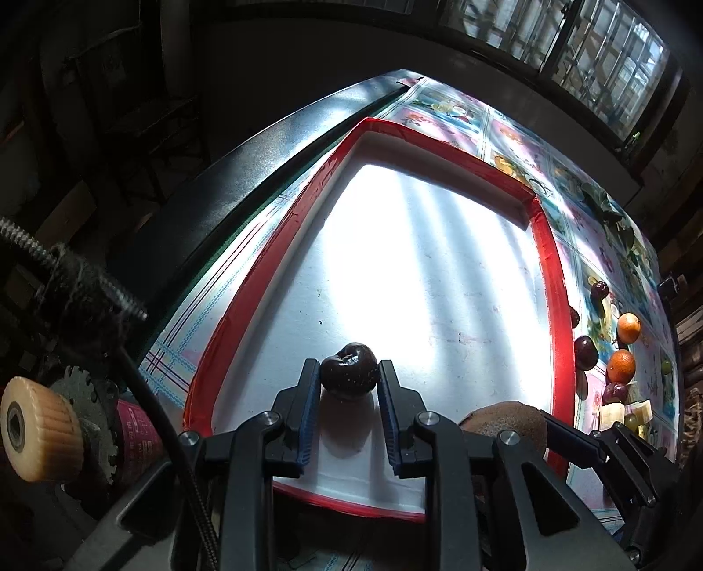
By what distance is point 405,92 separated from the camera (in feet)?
1.233

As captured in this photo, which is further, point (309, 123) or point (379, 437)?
point (309, 123)

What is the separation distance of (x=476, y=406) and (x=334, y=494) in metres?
0.094

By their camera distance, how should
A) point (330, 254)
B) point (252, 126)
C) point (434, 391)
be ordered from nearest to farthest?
point (434, 391), point (330, 254), point (252, 126)

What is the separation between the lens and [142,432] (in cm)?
7.8

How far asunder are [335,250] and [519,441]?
147 millimetres

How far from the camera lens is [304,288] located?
157 millimetres

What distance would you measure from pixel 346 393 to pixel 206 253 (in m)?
0.123

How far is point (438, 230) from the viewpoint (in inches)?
7.92

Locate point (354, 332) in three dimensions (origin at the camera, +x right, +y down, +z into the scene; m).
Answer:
(0.003, 0.019, 0.149)

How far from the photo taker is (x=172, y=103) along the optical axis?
0.833m

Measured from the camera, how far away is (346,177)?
21.2 centimetres

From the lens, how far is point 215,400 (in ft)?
0.363

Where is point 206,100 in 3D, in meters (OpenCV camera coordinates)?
(-0.879, -1.219, 1.176)

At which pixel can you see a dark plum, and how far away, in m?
[349, 371], 0.116 m

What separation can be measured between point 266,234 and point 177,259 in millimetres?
63

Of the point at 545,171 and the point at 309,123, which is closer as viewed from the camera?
the point at 309,123

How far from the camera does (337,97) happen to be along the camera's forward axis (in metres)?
0.303
